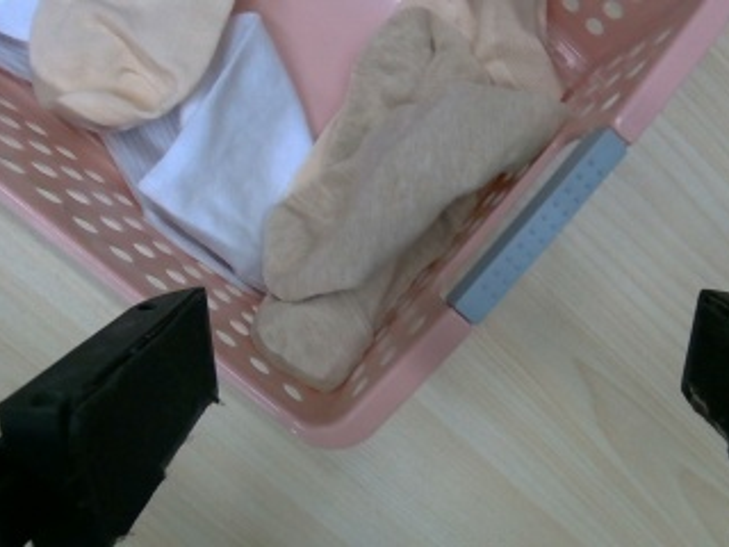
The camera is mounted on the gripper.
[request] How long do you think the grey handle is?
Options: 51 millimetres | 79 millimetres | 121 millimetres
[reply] 79 millimetres
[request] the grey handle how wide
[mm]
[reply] 15 millimetres.
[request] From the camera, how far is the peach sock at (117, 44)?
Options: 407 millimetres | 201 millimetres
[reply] 201 millimetres
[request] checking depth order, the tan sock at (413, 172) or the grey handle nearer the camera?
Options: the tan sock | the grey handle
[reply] the grey handle
